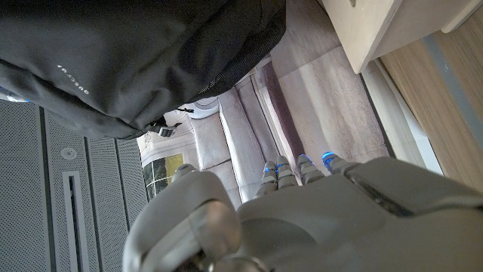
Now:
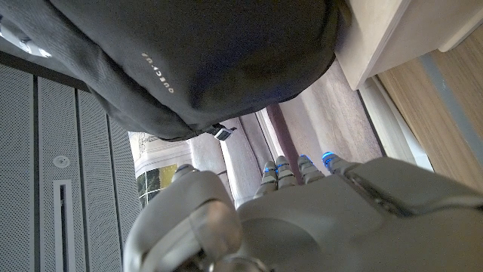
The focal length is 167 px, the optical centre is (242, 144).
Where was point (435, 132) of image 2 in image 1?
[436, 114]
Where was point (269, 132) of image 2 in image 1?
[272, 120]
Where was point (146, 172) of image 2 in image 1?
[153, 162]
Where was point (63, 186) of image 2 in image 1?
[71, 177]
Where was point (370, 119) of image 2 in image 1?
[372, 103]
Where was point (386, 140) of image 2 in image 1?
[387, 123]
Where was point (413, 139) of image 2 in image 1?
[413, 120]
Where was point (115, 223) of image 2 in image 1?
[123, 212]
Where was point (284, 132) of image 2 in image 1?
[288, 119]
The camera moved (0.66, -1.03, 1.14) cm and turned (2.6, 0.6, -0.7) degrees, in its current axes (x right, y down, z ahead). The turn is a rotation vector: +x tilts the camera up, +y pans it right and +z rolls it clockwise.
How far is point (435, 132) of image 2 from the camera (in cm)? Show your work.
Match in image 1: (436, 114)
Lens distortion: small
Corrected for the turn = (436, 114) rotated by (-2.6, -0.6, 0.7) degrees = (431, 124)
Parallax in y = 124 - 132 = -8 px, too small to triangulate
Estimated depth ≈ 26.7 cm
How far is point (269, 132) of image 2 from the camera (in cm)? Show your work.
Match in image 1: (272, 120)
Lens distortion: small
Corrected for the turn = (272, 120) rotated by (-2.6, -0.6, 0.7) degrees = (270, 128)
Parallax in y = 128 - 132 = -4 px, too small to triangulate
Estimated depth ≈ 46.0 cm
